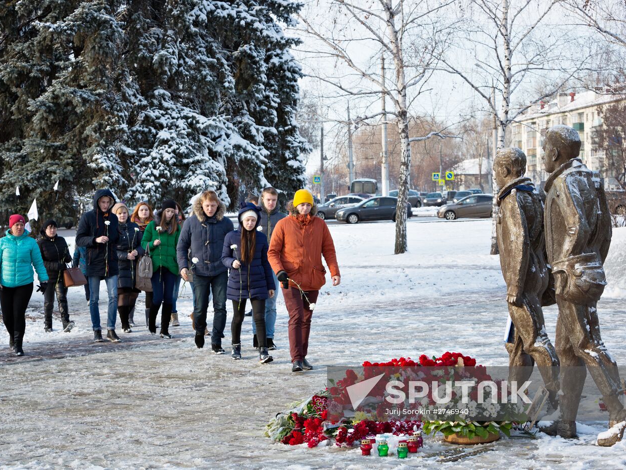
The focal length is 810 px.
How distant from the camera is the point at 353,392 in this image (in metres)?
5.86

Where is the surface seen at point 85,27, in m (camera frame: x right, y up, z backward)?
(-5.09, 4.62, -18.10)

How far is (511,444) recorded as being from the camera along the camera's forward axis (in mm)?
5393

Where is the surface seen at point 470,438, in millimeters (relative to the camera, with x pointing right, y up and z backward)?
(1035, -1335, -5370)

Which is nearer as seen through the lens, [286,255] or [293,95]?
[286,255]

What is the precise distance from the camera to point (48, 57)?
19229 millimetres

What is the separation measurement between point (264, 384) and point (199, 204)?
116 inches

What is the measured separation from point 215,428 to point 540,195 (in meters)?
2.97

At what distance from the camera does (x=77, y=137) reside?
18.8 metres

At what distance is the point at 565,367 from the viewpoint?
5414 mm

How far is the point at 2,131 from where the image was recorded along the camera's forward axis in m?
20.2

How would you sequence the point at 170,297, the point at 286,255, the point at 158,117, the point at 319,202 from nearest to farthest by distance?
the point at 286,255 → the point at 170,297 → the point at 158,117 → the point at 319,202

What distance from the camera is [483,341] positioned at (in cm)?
980

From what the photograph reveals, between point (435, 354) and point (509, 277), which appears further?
point (435, 354)

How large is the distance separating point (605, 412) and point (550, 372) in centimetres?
78

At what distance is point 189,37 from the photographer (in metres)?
20.1

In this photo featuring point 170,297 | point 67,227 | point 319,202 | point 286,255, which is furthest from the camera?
point 319,202

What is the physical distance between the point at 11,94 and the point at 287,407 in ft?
51.2

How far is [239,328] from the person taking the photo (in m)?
9.35

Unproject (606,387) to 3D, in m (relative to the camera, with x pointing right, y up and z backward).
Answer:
(1.86, -0.96, -5.17)

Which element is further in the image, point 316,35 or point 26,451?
point 316,35

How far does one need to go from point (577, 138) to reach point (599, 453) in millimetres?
2022

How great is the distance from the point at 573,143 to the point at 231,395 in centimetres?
374
